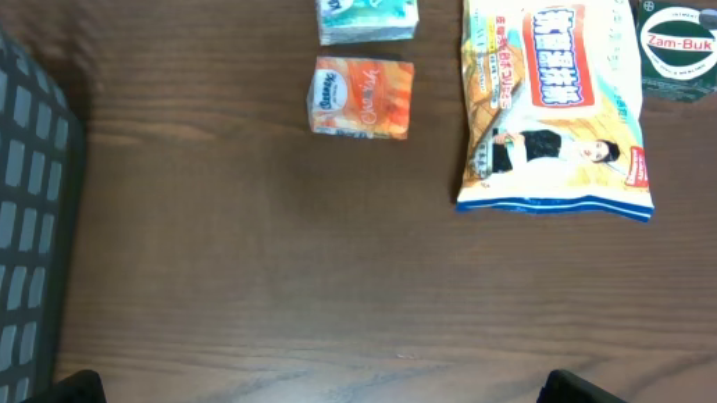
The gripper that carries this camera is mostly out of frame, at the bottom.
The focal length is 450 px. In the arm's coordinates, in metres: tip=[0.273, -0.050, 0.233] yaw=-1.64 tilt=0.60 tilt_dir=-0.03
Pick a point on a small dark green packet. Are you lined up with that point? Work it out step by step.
Small dark green packet: at (680, 28)
Going straight down, the gripper lands at: (325, 329)
Error right in the picture ≈ 0.256 m
Error up in the picture ≈ 0.217 m
Picture right, in the arm's axes = (cos(yaw), sin(yaw)) = (cos(-1.64), sin(-1.64)) = (-0.069, -0.998)
Picture up, in the arm's axes = (-sin(yaw), cos(yaw)) = (0.998, -0.069)
Move = error right * picture right + error up * picture up = 0.256 * (-0.069, -0.998) + 0.217 * (0.998, -0.069) = (0.199, -0.270) m
New position = tip + move = (0.273, -0.050) + (0.199, -0.270) = (0.472, -0.320) m
Length of the move = sqrt(0.199^2 + (-0.270)^2) = 0.335 m
Lined up (within 0.02 m)? 0.335 >= 0.02, so no
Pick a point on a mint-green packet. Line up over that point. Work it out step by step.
Mint-green packet: at (364, 13)
Going straight down, the gripper lands at: (325, 329)
Error right in the picture ≈ 0.028 m
Error up in the picture ≈ 0.229 m
Picture right, in the arm's axes = (cos(yaw), sin(yaw)) = (cos(-1.64), sin(-1.64)) = (-0.069, -0.998)
Picture up, in the arm's axes = (-sin(yaw), cos(yaw)) = (0.998, -0.069)
Move = error right * picture right + error up * picture up = 0.028 * (-0.069, -0.998) + 0.229 * (0.998, -0.069) = (0.227, -0.044) m
New position = tip + move = (0.273, -0.050) + (0.227, -0.044) = (0.500, -0.094) m
Length of the move = sqrt(0.227^2 + (-0.044)^2) = 0.231 m
Lined up before moving (within 0.02 m)? 0.231 >= 0.02, so no
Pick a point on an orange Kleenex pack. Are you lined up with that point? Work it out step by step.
Orange Kleenex pack: at (361, 88)
Going straight down, the gripper lands at: (325, 329)
Error right in the picture ≈ 0.026 m
Error up in the picture ≈ 0.172 m
Picture right, in the arm's axes = (cos(yaw), sin(yaw)) = (cos(-1.64), sin(-1.64)) = (-0.069, -0.998)
Picture up, in the arm's axes = (-sin(yaw), cos(yaw)) = (0.998, -0.069)
Move = error right * picture right + error up * picture up = 0.026 * (-0.069, -0.998) + 0.172 * (0.998, -0.069) = (0.170, -0.038) m
New position = tip + move = (0.273, -0.050) + (0.170, -0.038) = (0.443, -0.088) m
Length of the move = sqrt(0.170^2 + (-0.038)^2) = 0.174 m
Lined up (within 0.02 m)? 0.174 >= 0.02, so no
